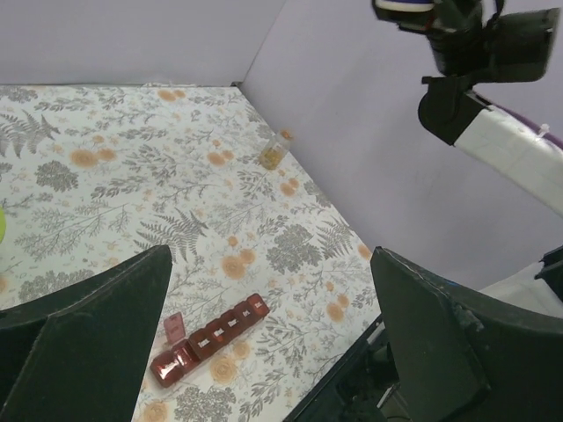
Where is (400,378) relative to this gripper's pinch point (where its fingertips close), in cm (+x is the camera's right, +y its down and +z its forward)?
(4.5, 3.9, -3.2)

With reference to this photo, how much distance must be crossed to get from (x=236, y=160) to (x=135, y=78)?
0.29 meters

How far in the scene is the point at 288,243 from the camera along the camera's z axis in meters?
0.71

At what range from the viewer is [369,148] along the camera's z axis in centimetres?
82.4

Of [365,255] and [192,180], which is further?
[365,255]

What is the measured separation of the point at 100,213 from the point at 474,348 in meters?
0.56

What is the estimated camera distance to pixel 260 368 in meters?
0.52

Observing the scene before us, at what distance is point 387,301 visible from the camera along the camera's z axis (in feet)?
0.43

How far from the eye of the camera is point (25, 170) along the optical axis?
514 mm

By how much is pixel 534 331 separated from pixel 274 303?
56.2cm

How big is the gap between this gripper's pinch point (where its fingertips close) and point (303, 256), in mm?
572

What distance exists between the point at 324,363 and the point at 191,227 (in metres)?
0.33

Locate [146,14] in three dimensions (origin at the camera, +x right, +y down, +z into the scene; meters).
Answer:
(-0.251, -0.392, 0.669)

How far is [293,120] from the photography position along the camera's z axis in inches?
36.97

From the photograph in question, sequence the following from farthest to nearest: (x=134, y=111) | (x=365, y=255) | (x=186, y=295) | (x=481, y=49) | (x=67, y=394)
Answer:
(x=365, y=255)
(x=134, y=111)
(x=186, y=295)
(x=481, y=49)
(x=67, y=394)

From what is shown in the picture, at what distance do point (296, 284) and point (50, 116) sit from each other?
533 mm

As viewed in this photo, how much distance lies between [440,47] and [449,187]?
41.8 centimetres

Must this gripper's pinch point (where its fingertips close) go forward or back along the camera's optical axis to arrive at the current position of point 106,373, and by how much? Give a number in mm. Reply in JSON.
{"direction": "back", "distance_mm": 55}

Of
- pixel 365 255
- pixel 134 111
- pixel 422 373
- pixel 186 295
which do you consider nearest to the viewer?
pixel 422 373

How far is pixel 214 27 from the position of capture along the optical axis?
79.9 centimetres

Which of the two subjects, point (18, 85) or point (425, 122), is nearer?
point (425, 122)

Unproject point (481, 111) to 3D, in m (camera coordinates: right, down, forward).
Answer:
(0.238, -0.119, 0.393)

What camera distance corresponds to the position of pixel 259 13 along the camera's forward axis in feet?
2.79

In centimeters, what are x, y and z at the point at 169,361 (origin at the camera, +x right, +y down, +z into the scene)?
(-13.4, 18.8, 43.6)

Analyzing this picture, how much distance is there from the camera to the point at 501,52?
0.37 meters

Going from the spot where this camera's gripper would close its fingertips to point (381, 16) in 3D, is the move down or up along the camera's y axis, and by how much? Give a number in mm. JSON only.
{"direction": "up", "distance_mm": 224}

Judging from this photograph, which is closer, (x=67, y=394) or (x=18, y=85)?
(x=67, y=394)
